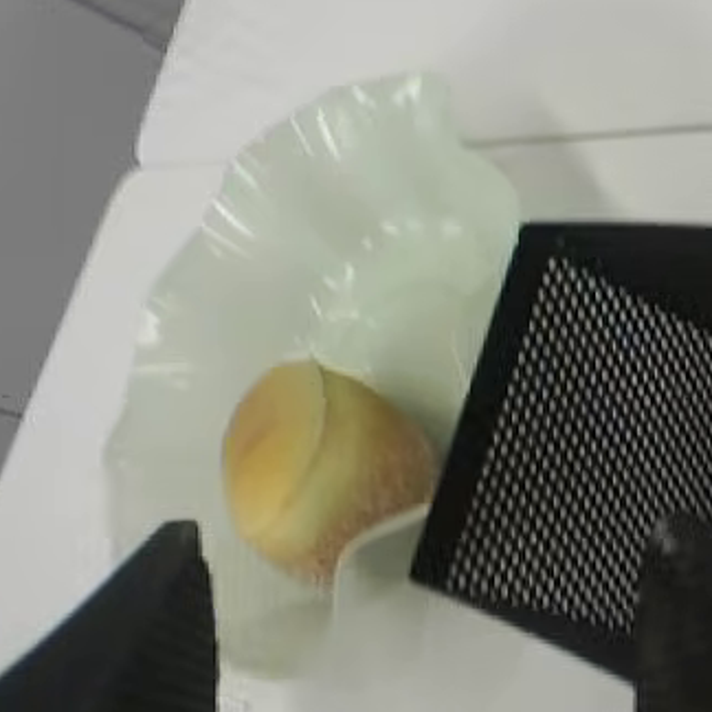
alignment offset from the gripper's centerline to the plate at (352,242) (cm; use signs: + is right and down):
(-2.1, 7.6)
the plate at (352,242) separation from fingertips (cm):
31.8
